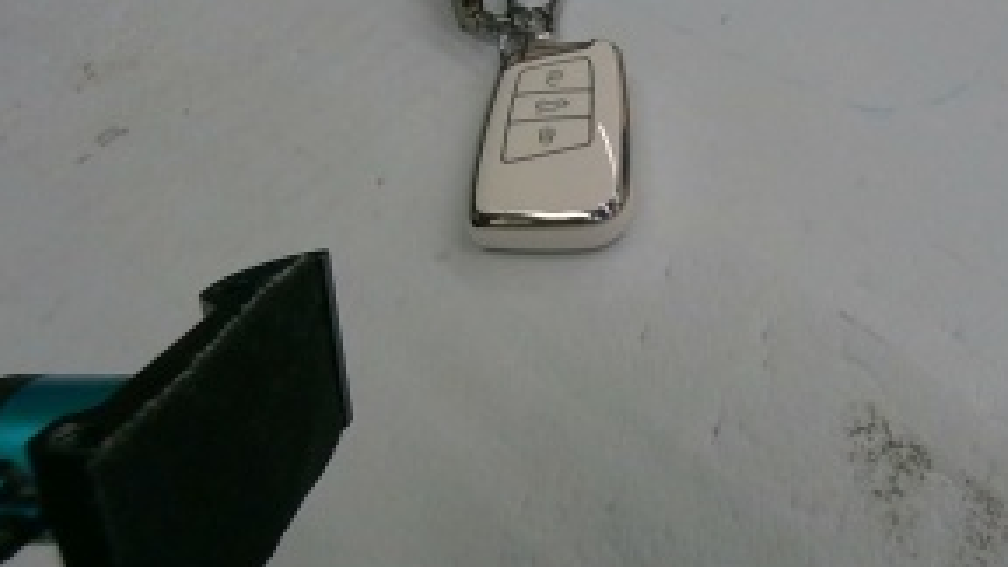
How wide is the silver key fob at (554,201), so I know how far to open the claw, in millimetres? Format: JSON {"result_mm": 37}
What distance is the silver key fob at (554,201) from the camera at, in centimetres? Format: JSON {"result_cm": 18.1}
